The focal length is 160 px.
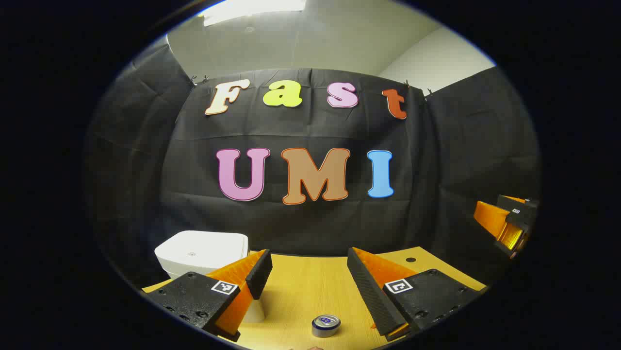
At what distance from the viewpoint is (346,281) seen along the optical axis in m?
0.427

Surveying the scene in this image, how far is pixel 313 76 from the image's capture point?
775 mm

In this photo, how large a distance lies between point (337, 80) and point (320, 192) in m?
0.776

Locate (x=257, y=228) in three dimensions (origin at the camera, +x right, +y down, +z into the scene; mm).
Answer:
(-262, 296, 695)

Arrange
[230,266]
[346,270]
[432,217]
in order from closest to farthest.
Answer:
[230,266] < [346,270] < [432,217]

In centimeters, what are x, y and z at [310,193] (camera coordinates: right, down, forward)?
(0.0, 9.2, 71.1)

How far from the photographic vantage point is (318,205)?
0.707 meters

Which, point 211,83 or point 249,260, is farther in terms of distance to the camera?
point 211,83

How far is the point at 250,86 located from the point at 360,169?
0.873 meters

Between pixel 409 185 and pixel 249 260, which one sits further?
pixel 409 185

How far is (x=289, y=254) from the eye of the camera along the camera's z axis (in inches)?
27.36

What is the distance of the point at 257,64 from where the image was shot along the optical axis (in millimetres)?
1466

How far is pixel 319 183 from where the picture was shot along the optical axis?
2.339 ft

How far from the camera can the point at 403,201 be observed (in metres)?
0.681

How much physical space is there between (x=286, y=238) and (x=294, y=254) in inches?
4.46

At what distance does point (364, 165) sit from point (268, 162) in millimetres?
467

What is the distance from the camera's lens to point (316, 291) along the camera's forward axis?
379 mm
